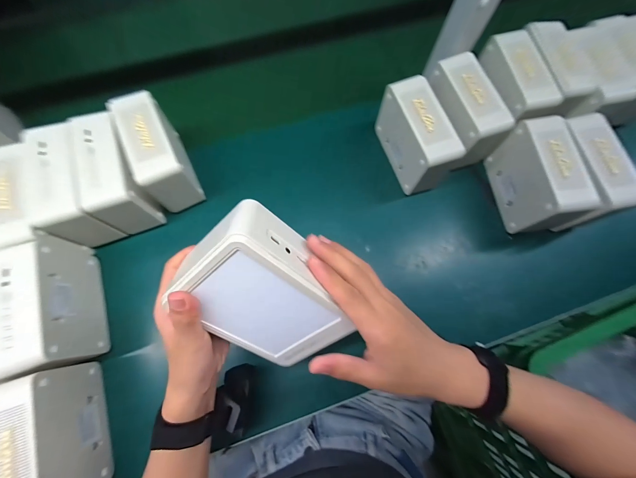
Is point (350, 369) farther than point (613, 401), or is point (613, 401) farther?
point (613, 401)

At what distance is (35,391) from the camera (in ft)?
0.913

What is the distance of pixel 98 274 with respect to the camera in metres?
0.395

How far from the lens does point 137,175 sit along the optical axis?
1.125ft

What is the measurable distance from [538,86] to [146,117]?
1.771ft

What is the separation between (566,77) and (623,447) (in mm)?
445

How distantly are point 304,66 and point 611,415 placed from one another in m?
0.762

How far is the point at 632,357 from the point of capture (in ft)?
1.971

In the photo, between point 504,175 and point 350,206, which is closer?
point 504,175

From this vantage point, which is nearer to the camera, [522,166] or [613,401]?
[522,166]

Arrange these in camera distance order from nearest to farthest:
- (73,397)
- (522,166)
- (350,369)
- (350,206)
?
1. (350,369)
2. (73,397)
3. (522,166)
4. (350,206)

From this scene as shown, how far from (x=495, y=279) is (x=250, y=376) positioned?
35.4cm

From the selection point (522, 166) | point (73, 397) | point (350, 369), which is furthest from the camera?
point (522, 166)

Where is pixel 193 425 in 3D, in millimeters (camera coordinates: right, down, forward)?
(-118, 176, 261)

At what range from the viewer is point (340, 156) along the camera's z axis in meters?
0.530

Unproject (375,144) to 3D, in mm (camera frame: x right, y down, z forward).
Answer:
(102, -169, 495)

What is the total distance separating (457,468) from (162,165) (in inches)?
33.78

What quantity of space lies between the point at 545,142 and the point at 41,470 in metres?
0.664

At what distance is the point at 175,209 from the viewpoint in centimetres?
41.9

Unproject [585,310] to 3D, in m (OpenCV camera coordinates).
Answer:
(0.402, 0.108, 0.415)

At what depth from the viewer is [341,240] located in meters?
0.534

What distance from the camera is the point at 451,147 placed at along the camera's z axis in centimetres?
35.8

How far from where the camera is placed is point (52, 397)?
294 mm
